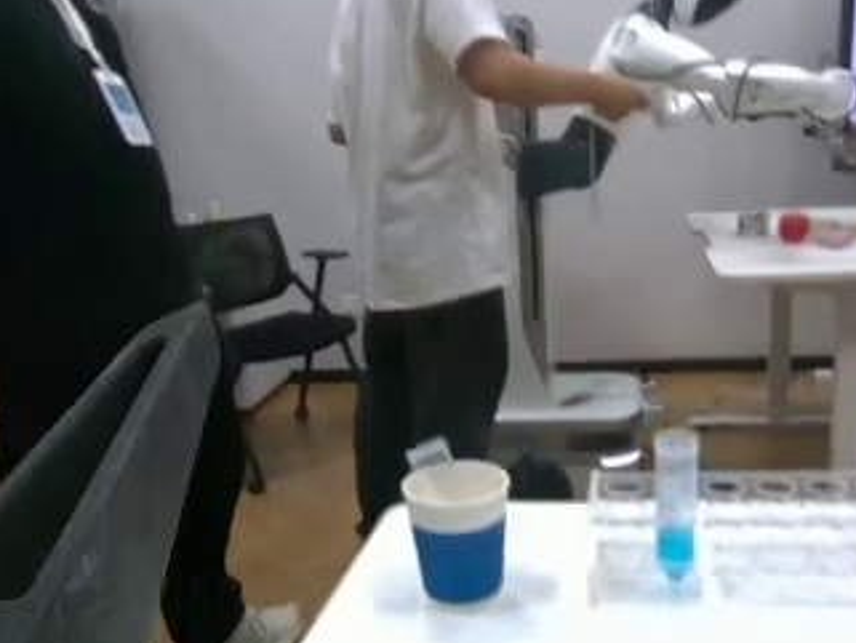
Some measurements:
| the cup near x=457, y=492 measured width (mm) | 64 |
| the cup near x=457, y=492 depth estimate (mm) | 640 |
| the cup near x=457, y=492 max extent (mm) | 100 |
